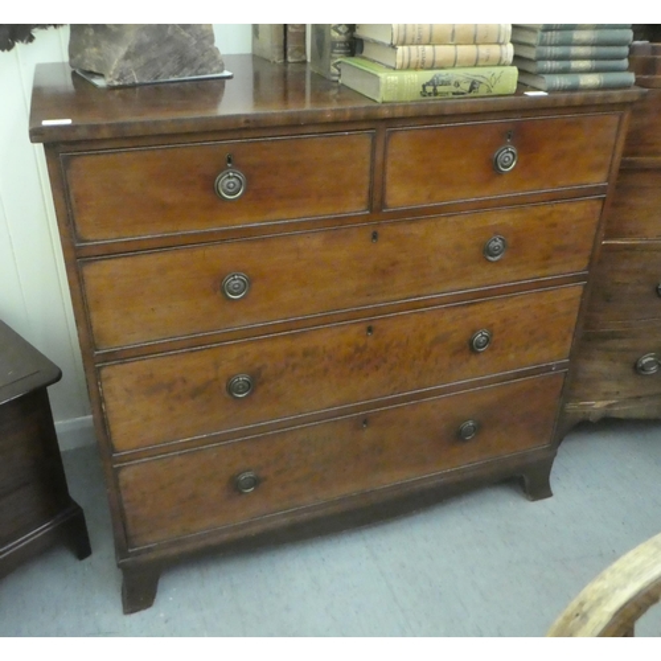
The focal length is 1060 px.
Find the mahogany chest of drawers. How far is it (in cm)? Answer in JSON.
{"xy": [317, 294], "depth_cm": 181.6}
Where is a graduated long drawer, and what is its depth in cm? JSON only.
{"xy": [329, 365], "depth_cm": 189.9}
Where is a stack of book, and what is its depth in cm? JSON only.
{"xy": [430, 61], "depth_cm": 171.6}
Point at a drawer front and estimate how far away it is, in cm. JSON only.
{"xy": [331, 271], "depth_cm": 180.5}
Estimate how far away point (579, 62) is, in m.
1.806
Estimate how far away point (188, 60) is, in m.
1.829
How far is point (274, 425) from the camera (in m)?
1.919
